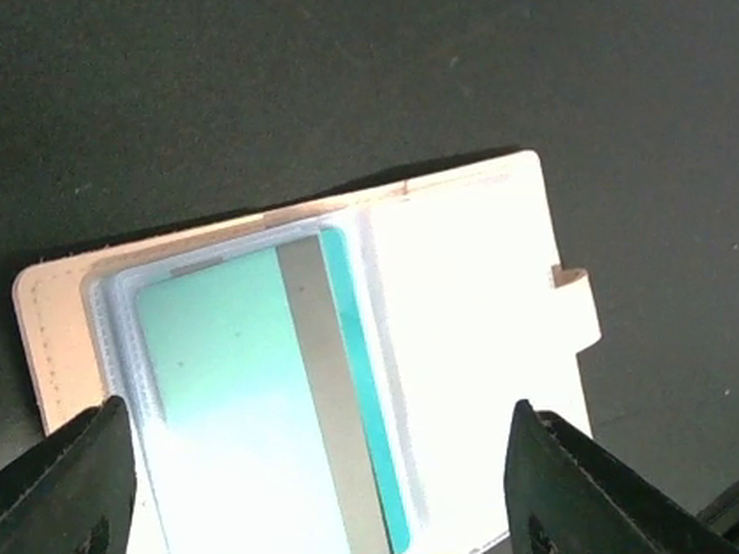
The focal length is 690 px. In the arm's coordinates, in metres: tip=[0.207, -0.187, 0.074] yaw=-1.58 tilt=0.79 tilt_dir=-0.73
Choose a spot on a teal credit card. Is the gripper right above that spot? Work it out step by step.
Teal credit card: pixel (270, 465)
Where the gripper would land: (163, 389)
Offset right in the image ~ 0.027 m
Offset up in the image ~ -0.020 m
Image right, in the arm's axes = (cos(yaw), sin(yaw)) = (cos(-1.58), sin(-1.58)) = (-0.009, -1.000)
Image up, in the arm's axes = (-sin(yaw), cos(yaw)) = (1.000, -0.009)
Move = offset right * image right + offset up * image up = 0.027 * (-0.009, -1.000) + (-0.020) * (1.000, -0.009) = (-0.020, -0.027) m
Goal = tip + move = (0.207, -0.187) + (-0.020, -0.027) = (0.187, -0.214) m
Length of the move = sqrt((-0.020)**2 + (-0.027)**2) = 0.034 m
Lined up (within 0.02 m)? 0.034 >= 0.02, so no
